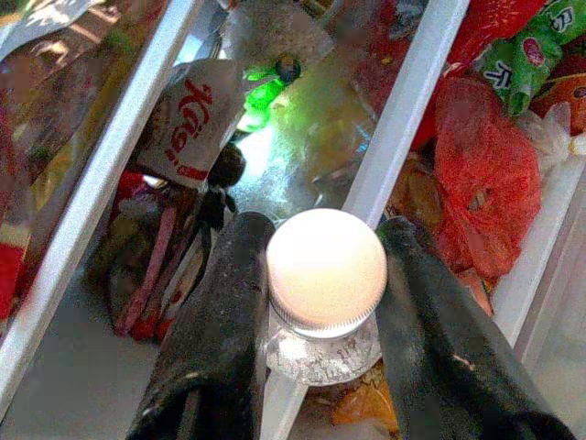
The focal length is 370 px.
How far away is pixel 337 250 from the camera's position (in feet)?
0.274

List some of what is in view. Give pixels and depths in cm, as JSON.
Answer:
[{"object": "small white-capped jar", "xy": [325, 276], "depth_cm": 8.1}]

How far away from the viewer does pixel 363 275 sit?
81mm

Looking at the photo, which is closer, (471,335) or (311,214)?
(471,335)

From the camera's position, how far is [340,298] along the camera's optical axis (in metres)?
0.079

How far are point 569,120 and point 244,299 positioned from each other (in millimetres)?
396

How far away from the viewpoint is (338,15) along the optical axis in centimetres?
45.2

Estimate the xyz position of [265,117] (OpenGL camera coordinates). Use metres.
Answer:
(-0.045, 0.146, -0.542)

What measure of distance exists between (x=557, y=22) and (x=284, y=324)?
0.404m

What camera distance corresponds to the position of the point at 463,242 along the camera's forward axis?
1.237 ft

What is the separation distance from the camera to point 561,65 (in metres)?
0.366

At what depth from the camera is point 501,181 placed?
0.342 metres

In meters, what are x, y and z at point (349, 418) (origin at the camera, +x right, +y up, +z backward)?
(0.050, -0.189, -0.353)

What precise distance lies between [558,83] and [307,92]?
0.276m

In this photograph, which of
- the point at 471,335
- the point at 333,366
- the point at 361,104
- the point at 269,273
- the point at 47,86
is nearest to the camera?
the point at 471,335

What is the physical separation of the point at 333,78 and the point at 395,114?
0.214 m

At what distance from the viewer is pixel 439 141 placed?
1.189ft

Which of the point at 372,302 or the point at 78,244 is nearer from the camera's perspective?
the point at 372,302
